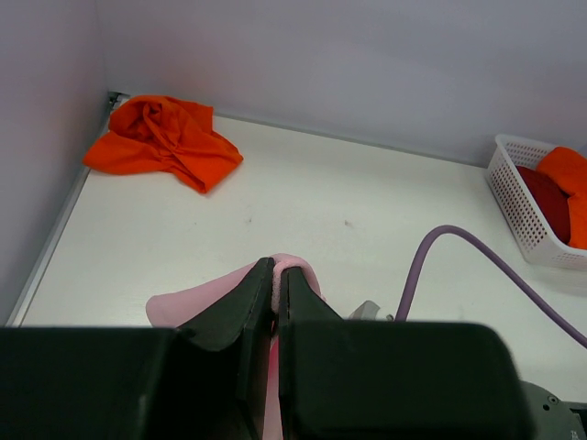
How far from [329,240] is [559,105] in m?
0.660

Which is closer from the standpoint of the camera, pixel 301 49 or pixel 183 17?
pixel 183 17

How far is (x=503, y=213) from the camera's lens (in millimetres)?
829

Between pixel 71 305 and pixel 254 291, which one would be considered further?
pixel 71 305

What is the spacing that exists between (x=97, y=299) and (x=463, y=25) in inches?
31.51

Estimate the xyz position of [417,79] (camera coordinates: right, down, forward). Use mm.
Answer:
(276, -316, 769)

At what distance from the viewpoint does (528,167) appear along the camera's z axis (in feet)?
2.974

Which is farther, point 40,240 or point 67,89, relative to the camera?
point 67,89

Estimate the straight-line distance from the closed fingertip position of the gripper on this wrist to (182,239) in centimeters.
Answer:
46.9

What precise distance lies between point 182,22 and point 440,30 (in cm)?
49.8

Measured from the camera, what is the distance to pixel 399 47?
0.715 metres

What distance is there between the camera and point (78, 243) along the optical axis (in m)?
0.540

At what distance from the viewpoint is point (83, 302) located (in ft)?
1.606

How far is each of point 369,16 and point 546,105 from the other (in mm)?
490

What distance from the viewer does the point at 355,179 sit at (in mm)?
783

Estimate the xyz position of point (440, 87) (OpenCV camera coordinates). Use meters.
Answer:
(0.333, -0.305, 0.786)

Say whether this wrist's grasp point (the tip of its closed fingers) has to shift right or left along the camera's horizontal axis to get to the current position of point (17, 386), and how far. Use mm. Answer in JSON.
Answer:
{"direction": "left", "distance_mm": 18}

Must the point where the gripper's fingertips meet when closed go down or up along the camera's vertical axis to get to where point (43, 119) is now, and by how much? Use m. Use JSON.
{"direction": "up", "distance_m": 0.169}

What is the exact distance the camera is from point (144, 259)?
549 millimetres

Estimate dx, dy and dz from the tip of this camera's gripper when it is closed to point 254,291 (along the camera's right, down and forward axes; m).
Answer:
(-0.005, 0.002, -0.043)

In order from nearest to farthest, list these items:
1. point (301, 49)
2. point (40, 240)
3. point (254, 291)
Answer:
point (254, 291) → point (40, 240) → point (301, 49)

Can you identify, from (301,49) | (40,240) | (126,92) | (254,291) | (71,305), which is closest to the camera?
(254,291)

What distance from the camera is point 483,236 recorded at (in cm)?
77.4

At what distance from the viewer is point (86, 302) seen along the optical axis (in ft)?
1.609

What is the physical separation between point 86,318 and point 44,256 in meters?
0.129

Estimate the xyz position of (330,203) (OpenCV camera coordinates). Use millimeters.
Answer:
(81, -43, 718)

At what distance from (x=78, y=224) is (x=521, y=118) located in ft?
3.188
